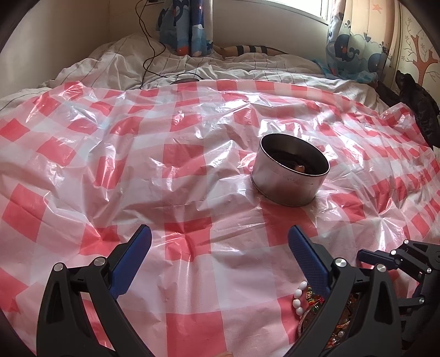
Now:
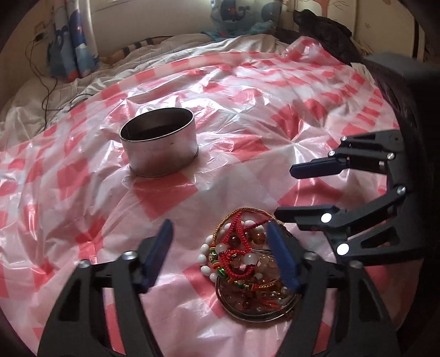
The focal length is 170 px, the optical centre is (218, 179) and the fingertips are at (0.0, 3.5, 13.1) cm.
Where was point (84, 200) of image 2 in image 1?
[193, 190]
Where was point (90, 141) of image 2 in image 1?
[211, 131]
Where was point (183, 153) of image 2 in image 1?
[311, 194]
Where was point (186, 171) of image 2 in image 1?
[307, 211]
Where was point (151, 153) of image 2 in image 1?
[288, 182]
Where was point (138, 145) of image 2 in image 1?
[280, 168]
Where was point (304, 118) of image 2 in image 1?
[392, 196]
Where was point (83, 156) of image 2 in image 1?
[201, 143]
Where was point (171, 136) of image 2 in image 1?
[317, 179]
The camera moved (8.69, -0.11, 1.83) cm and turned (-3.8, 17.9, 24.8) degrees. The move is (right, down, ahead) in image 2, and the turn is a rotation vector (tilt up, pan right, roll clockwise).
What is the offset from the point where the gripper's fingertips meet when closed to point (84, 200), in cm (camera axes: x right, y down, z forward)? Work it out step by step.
In image 1: (193, 190)
Lens distortion: too large to triangulate
Depth ≈ 16.3 cm
Right of the camera ≈ -16.8 cm
Down from the camera ≈ 2.7 cm
From the fingertips = (right, down, depth) - fingertips = (-16.8, 2.7, 16.3) - (0.0, 3.5, 13.1) = (-16.8, -0.8, 3.2) cm
If I closed now, would that point be between the fingertips? no
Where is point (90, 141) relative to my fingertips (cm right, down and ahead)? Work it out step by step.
In image 1: (211, 131)
Lens distortion: too large to triangulate
Depth ≈ 21.0 cm
Right of the camera ≈ -20.6 cm
Down from the camera ≈ -6.0 cm
From the fingertips = (right, down, depth) - fingertips = (-20.6, -6.0, 21.0) - (0.0, 3.5, 13.1) = (-20.6, -9.5, 7.9) cm
If I closed now, would that point be between the fingertips? no
